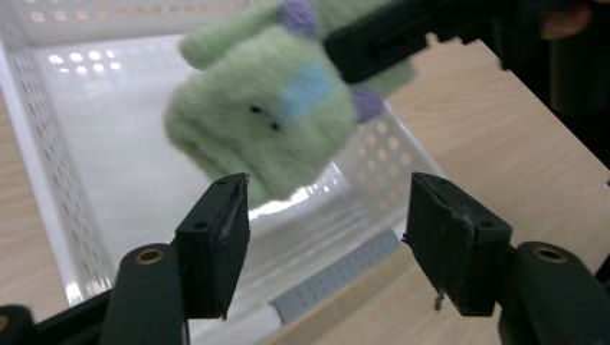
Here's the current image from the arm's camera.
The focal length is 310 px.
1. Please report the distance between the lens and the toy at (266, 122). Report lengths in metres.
Approx. 0.122 m.
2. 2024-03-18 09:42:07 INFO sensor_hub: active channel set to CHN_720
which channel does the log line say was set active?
the active channel was set to CHN_720.
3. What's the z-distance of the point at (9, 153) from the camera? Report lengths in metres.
Approx. 0.207 m.
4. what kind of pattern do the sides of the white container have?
they have rows of small round holes.
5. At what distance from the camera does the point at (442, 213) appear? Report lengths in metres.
Approx. 0.080 m.
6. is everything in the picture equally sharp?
no, the soft green thing and the black arm near the top look blurrier than the gripper jaws at the bottom.
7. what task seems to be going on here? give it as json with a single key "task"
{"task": "moving a green plush toy over a white basket, either putting it in or taking it out"}
